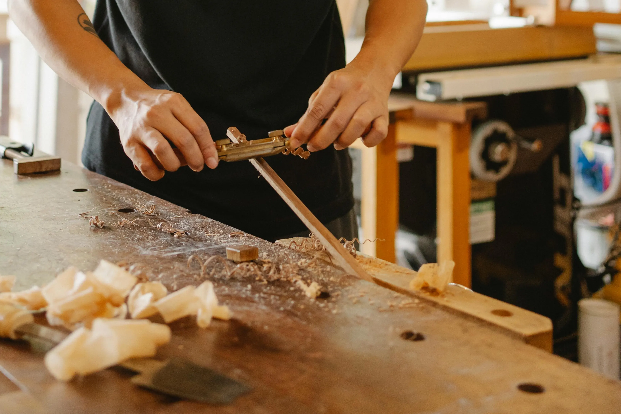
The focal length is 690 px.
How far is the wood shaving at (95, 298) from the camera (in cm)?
71.2
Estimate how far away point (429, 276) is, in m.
0.81
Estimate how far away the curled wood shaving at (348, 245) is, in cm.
97.9
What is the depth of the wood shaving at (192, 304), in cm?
72.0
